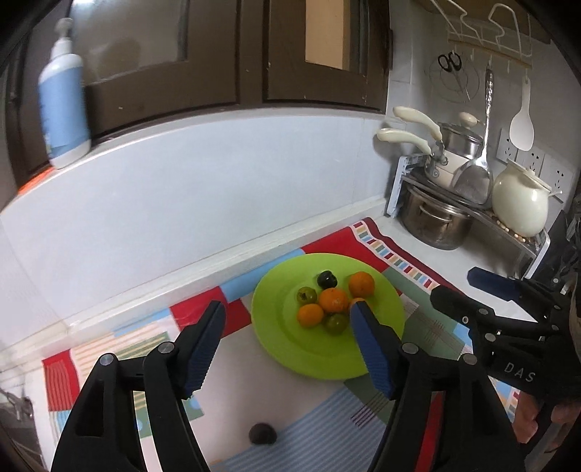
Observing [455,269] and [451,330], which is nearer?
[451,330]

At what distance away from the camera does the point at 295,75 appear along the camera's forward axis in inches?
11.56

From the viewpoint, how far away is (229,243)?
0.33 metres

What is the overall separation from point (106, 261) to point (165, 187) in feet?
0.41

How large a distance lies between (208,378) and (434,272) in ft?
1.41

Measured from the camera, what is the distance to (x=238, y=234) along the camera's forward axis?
0.33 m

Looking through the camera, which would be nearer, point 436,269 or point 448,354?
point 448,354

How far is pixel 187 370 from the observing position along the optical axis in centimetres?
6.5

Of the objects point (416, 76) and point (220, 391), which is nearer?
point (220, 391)

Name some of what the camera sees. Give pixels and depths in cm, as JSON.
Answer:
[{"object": "dark fruit", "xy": [262, 432], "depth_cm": 16.3}]

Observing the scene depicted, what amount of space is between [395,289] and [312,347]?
183 mm

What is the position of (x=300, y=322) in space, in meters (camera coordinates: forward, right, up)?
(0.280, 0.017, -0.099)

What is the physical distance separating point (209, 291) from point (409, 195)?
1.514 ft

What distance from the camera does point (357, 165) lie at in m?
0.41

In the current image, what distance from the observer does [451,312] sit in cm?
11.4

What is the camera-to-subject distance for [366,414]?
191 mm

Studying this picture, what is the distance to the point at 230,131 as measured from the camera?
0.23 m

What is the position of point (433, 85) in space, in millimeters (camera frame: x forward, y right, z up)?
(365, 373, 410)
